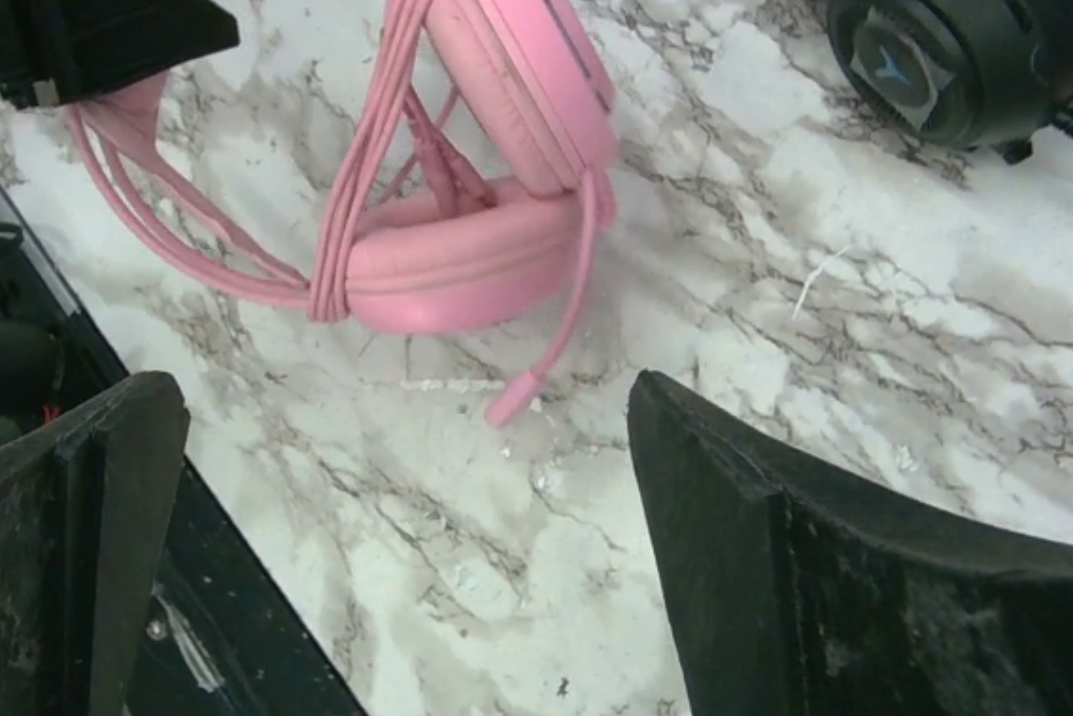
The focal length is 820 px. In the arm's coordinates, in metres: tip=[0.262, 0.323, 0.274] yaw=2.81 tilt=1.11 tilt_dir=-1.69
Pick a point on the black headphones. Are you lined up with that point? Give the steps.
Black headphones: pixel (990, 25)
Spot straight below the gripper: (642, 421)
Offset right in the picture: about 0.136 m
Offset up in the picture: about 0.123 m
Picture right, in the arm's axes = (cos(yaw), sin(yaw)) = (cos(2.81), sin(2.81)) = (-0.946, 0.326)
Picture up, in the arm's axes = (-sin(yaw), cos(yaw)) = (-0.326, -0.946)
Move = offset right * picture right + offset up * picture up = 0.136 * (-0.946, 0.326) + 0.123 * (-0.326, -0.946) = (-0.169, -0.072) m
Target = tip + move = (0.262, 0.323) + (-0.169, -0.072) = (0.093, 0.251) m
Length of the move = sqrt((-0.169)^2 + (-0.072)^2) = 0.184 m
Lined up (within 0.02 m)? 0.184 >= 0.02, so no
